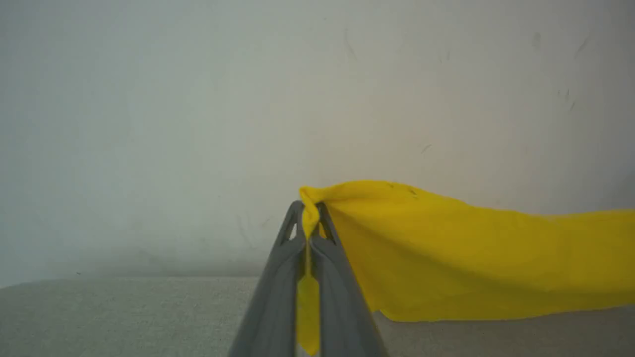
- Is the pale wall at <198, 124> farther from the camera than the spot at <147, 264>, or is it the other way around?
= spot at <147, 264>
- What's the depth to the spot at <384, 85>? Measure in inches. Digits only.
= 10.4
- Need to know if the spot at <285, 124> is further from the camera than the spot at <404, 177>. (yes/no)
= No
